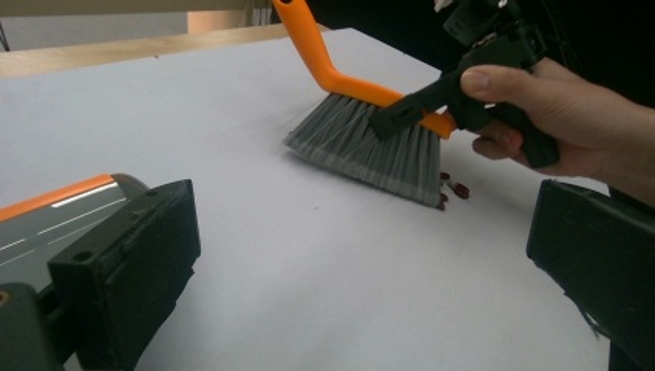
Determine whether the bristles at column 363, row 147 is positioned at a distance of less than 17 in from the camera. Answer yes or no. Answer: yes
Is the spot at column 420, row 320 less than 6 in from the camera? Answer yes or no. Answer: no
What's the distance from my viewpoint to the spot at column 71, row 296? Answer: About 2.1 in from the camera.
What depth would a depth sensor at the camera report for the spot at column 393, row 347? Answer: The spot at column 393, row 347 sits about 7.5 in away.
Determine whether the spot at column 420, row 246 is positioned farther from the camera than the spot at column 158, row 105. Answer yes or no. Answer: no
